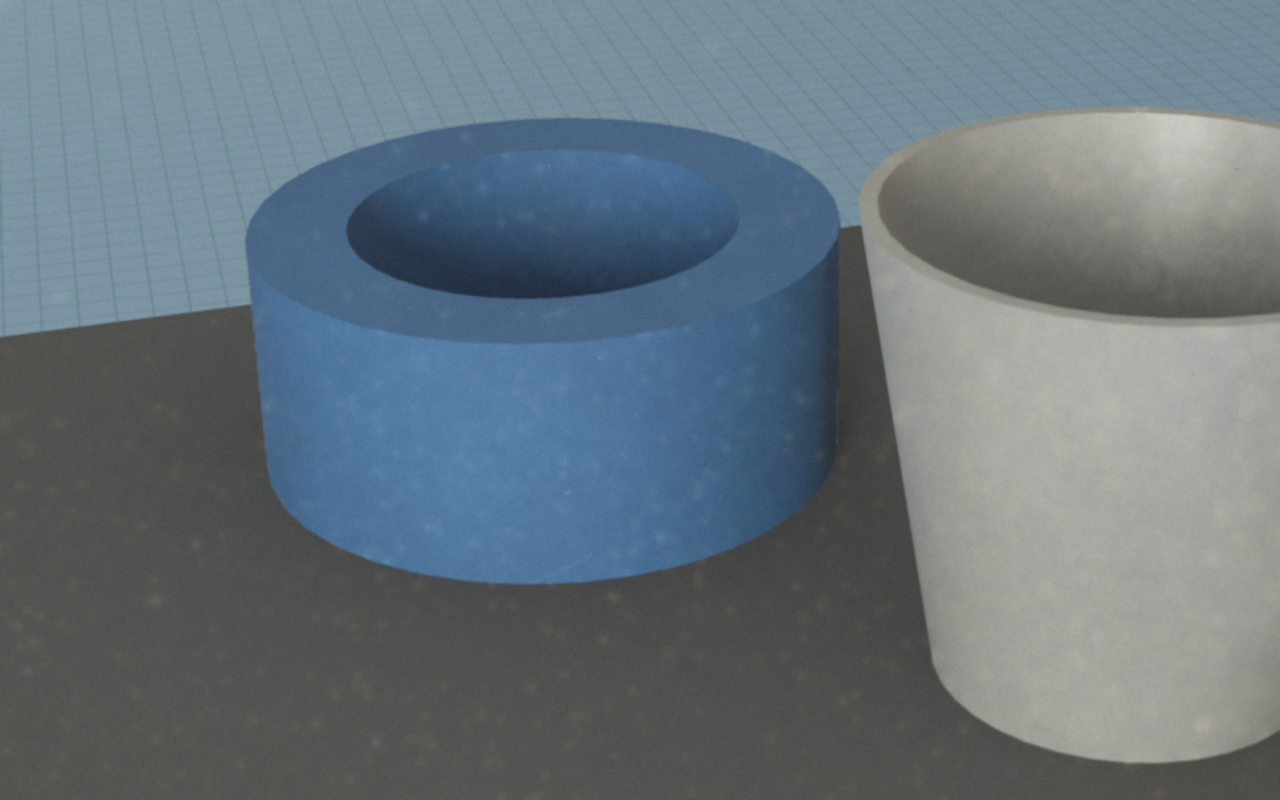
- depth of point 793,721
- 17 inches
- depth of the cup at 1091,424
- 15 inches
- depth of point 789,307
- 18 inches
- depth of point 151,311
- 86 inches
